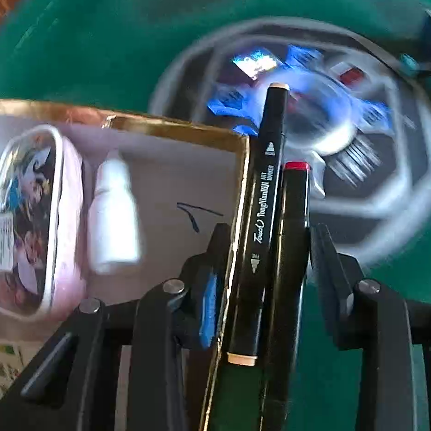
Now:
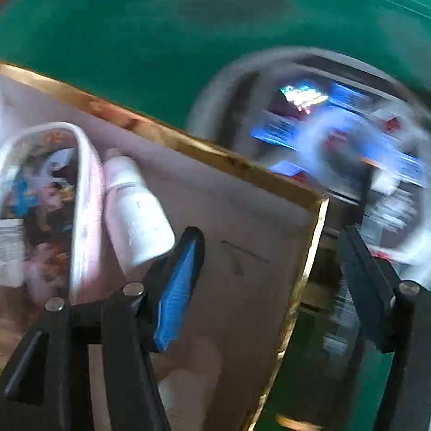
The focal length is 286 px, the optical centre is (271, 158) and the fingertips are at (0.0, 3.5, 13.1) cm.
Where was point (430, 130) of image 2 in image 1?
[398, 77]
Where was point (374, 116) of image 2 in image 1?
[332, 71]
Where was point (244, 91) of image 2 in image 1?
[199, 69]
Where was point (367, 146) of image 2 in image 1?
[326, 101]
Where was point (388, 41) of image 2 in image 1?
out of view
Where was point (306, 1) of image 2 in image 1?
out of view
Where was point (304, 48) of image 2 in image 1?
[259, 20]
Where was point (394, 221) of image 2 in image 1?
[356, 173]
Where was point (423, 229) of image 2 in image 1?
[396, 177]
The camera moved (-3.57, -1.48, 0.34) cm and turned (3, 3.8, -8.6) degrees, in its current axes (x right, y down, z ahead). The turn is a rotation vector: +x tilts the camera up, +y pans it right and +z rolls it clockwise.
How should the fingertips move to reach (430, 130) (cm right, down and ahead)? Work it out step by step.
Match in image 1: (398, 77)
Lens distortion: too large to triangulate
Estimated depth ≈ 20.1 cm
Right of the camera ≈ 12.7 cm
Down from the camera ≈ -2.2 cm
From the fingertips = (right, down, depth) - fingertips = (12.7, -2.2, 20.1) - (0.0, 3.5, 13.1) = (12.7, -5.7, 7.0) cm
Would the fingertips close on that exact spot? no
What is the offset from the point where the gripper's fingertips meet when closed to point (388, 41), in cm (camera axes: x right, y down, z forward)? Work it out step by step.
Match in image 1: out of view, so can't triangulate
Estimated depth ≈ 25.6 cm
Right of the camera ≈ 11.9 cm
Down from the camera ≈ -11.8 cm
From the fingertips = (right, down, depth) - fingertips = (11.9, -11.8, 25.6) - (0.0, 3.5, 13.1) = (11.9, -15.3, 12.5) cm
Would the fingertips close on that exact spot? no
